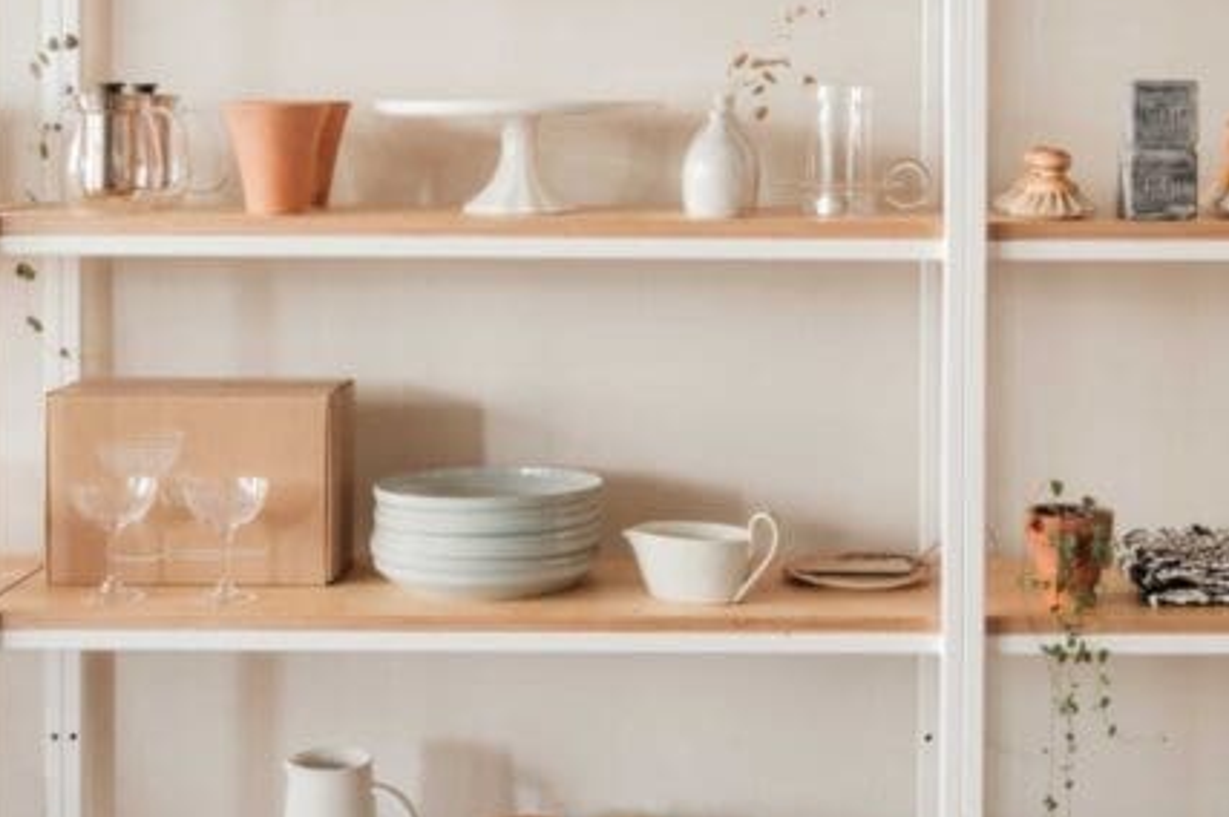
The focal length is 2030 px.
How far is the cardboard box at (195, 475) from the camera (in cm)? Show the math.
Endpoints: (44, 483), (353, 483)
Real size ≈ 37.8 cm
Size in the image = 353 - 44 = 309 px
Depth = focal length * real size / size in the image = 2030 * 37.8 / 309 = 248.3 cm
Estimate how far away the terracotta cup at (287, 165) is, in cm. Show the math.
Endpoints: (223, 117), (349, 117)
Real size ≈ 14.9 cm
Size in the image = 349 - 223 = 126 px
Depth = focal length * real size / size in the image = 2030 * 14.9 / 126 = 240.1 cm
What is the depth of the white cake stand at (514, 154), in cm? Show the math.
Endpoints: (373, 104), (631, 108)
Real size ≈ 30.9 cm
Size in the image = sqrt((631 - 373)^2 + (108 - 104)^2) = 258 px
Depth = focal length * real size / size in the image = 2030 * 30.9 / 258 = 243.1 cm
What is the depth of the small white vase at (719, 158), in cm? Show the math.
Endpoints: (720, 95), (720, 220)
Real size ≈ 15.0 cm
Size in the image = 220 - 95 = 125 px
Depth = focal length * real size / size in the image = 2030 * 15.0 / 125 = 243.6 cm
